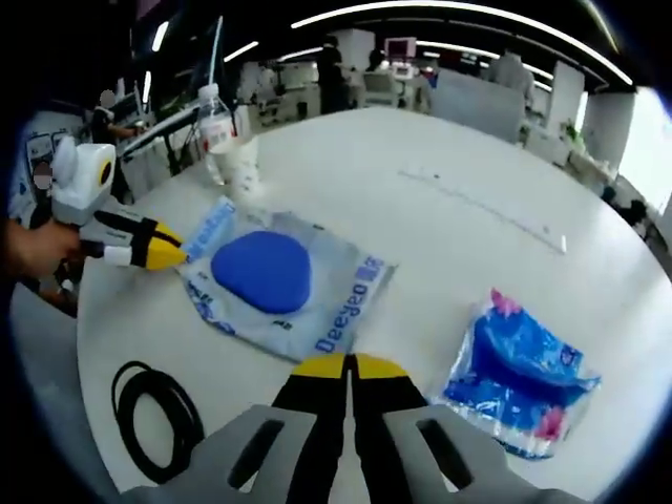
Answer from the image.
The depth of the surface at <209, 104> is 236 millimetres.
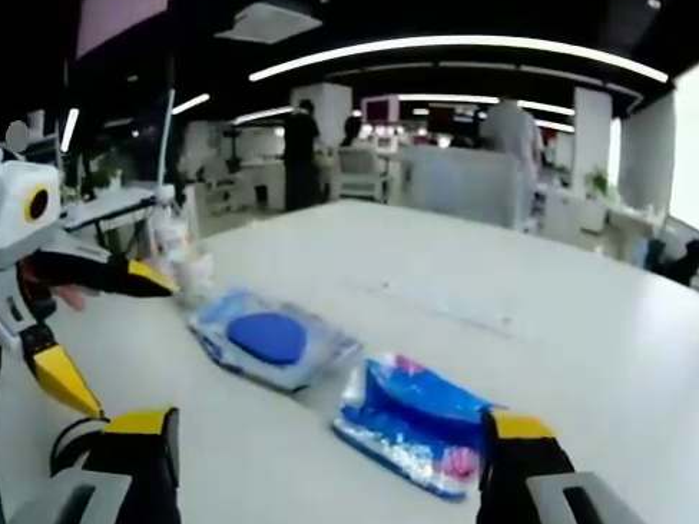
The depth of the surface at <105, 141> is 3565 millimetres.
